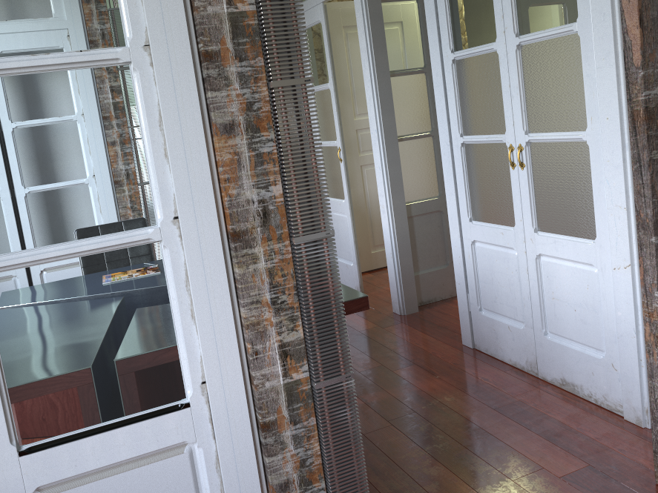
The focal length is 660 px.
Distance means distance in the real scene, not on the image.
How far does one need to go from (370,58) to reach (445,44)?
0.85 m

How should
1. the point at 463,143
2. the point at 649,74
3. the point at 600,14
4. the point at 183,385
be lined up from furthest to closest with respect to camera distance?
1. the point at 463,143
2. the point at 600,14
3. the point at 649,74
4. the point at 183,385

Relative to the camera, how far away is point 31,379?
1537 millimetres

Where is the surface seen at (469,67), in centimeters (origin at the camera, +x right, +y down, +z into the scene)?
(70, -89, 323)

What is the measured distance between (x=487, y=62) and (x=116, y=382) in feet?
7.53

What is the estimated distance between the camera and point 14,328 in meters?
1.51

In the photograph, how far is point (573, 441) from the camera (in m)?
2.65

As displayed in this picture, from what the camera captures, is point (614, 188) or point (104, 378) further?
point (614, 188)

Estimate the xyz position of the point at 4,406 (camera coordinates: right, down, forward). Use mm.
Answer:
(-739, 364, 1515)

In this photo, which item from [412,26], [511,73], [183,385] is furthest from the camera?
[412,26]

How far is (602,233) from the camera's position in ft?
8.70

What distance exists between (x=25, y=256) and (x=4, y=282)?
7 centimetres

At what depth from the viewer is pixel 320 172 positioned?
1685 mm

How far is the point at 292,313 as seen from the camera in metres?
1.73

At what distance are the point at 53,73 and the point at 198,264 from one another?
56cm

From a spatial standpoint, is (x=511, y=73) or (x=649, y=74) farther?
(x=511, y=73)

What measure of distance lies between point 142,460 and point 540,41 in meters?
2.23

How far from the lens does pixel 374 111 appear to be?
13.7ft

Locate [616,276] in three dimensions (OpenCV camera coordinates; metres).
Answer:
(1.13, 0.12, 2.62)

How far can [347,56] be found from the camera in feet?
17.6

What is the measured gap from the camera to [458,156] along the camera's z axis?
3.45 metres

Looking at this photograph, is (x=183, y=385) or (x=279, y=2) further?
(x=183, y=385)

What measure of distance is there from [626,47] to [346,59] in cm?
357
